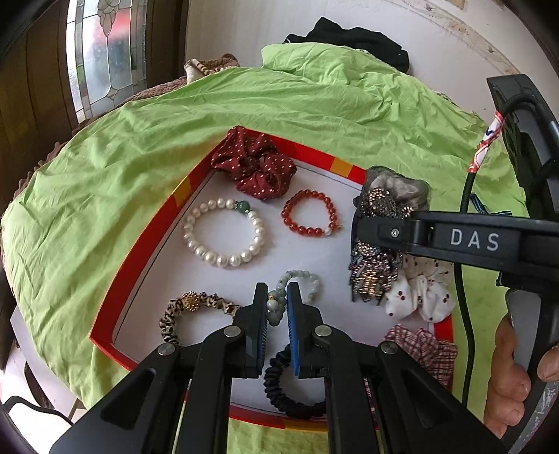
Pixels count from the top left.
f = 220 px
Which is farther out, the red dotted scrunchie at x=255, y=168 or the red-rimmed white tray at x=147, y=251?
=> The red dotted scrunchie
Depth to the point at x=186, y=363, please.
=> Approximately 6.4 cm
How much farther into the scene does the point at x=319, y=288 lie than the point at x=139, y=270?
=> Approximately 3.1 cm
which is nearer, the point at x=326, y=361 or the point at x=194, y=321
=> The point at x=326, y=361
